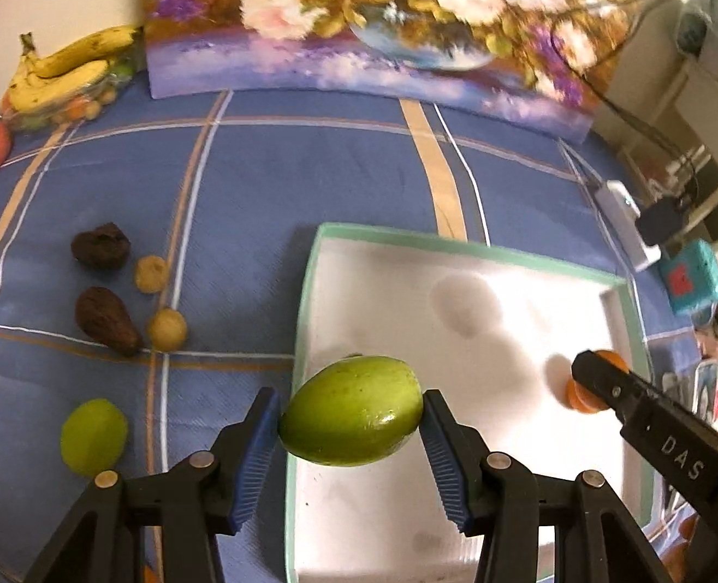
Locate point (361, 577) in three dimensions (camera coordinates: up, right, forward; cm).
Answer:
(-16.6, 0.3, 14.2)

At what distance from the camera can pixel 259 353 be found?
0.194 m

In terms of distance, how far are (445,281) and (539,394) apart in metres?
0.110

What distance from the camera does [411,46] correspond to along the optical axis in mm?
290

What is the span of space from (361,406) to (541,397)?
0.578ft

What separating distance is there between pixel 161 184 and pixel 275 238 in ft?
0.380

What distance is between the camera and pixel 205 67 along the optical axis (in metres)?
0.277

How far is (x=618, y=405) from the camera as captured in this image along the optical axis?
116mm

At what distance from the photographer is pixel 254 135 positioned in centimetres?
27.1

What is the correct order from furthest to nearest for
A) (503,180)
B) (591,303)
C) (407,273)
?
(503,180), (591,303), (407,273)

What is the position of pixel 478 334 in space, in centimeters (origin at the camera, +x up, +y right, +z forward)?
(-3.0, 8.4, 22.3)

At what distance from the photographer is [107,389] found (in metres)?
0.162

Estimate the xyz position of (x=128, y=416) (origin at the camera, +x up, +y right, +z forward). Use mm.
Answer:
(-75, -141, 159)

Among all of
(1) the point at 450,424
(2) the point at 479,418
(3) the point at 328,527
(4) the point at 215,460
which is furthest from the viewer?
(2) the point at 479,418

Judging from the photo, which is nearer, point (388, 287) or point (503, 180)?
point (388, 287)

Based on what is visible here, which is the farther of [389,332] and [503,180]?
[503,180]

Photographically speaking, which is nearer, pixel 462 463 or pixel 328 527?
pixel 462 463

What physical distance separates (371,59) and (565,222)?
26.9 centimetres

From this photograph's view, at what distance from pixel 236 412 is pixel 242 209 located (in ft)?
0.472

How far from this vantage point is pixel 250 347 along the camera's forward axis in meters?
0.194

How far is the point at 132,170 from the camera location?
234mm

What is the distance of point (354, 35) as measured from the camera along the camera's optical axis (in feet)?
0.904

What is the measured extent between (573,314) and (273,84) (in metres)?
0.378
